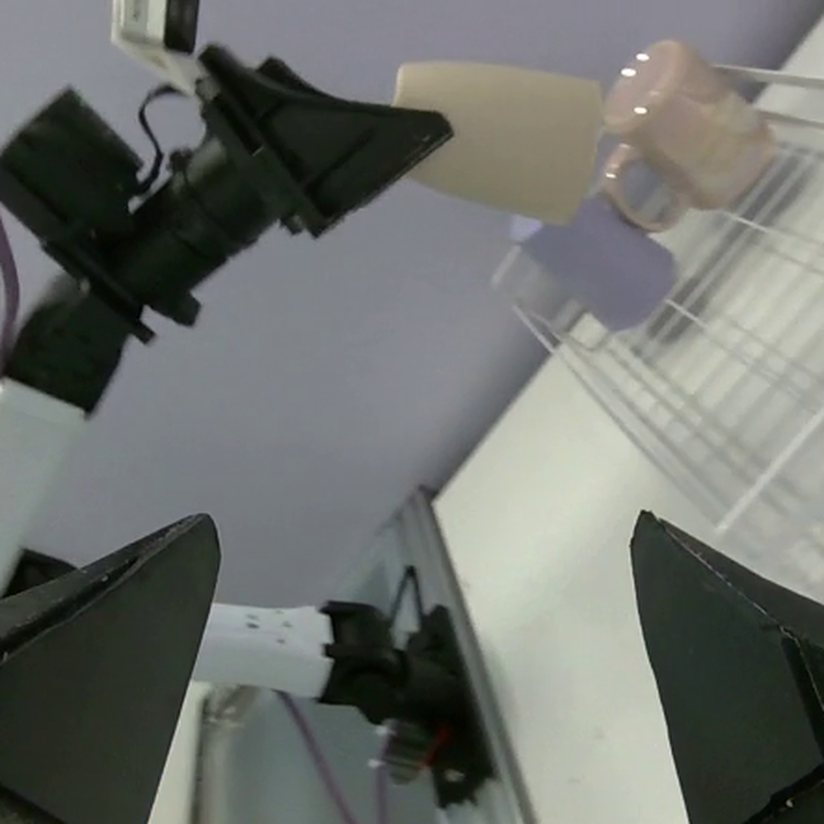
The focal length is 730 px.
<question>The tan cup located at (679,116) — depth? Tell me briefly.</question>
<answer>Depth: 21.9 inches.</answer>
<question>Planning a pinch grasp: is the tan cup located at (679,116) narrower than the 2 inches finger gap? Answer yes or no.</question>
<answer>no</answer>
